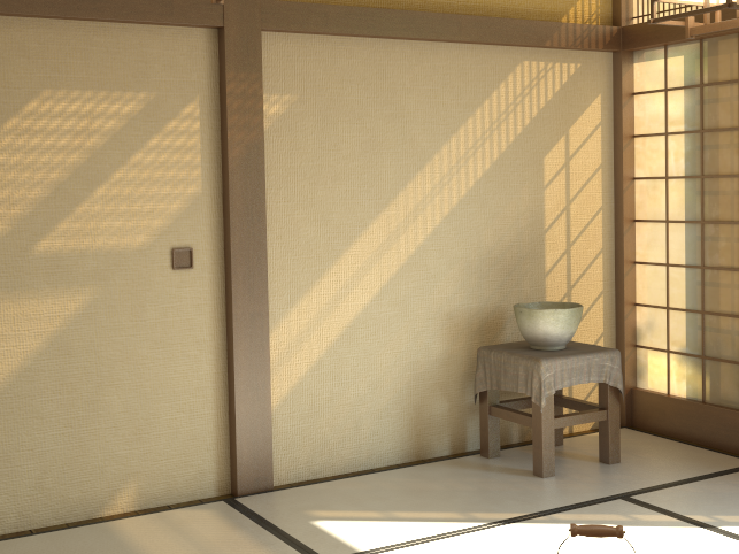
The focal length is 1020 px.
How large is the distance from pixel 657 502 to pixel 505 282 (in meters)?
1.54

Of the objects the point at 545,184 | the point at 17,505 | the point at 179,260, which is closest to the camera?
the point at 17,505

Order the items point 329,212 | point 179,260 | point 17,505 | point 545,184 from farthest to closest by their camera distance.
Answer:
point 545,184 → point 329,212 → point 179,260 → point 17,505

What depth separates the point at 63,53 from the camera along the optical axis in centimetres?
441

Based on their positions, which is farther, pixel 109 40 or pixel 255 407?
pixel 255 407

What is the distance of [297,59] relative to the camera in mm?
4978

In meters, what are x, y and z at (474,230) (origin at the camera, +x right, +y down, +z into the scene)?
(0.57, -0.26, 5.59)

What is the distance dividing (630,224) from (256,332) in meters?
2.47

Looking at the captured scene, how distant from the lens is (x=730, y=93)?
5.43m

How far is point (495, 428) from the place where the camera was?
216 inches

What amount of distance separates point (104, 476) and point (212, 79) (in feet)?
6.22

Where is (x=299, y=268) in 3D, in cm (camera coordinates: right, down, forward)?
(-35, -4, 506)

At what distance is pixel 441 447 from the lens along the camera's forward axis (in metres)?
5.57

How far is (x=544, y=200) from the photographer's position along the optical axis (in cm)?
583

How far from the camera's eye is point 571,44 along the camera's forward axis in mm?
5767

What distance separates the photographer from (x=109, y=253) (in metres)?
4.58

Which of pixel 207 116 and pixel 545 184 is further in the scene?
pixel 545 184

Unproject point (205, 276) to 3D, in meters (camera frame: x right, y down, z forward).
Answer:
(-0.78, 0.00, 4.82)

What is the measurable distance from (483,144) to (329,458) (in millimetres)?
1881

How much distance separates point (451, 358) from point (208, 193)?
165 centimetres

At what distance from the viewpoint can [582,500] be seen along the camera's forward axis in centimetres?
473

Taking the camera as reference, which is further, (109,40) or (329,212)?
(329,212)

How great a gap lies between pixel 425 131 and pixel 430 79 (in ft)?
0.91
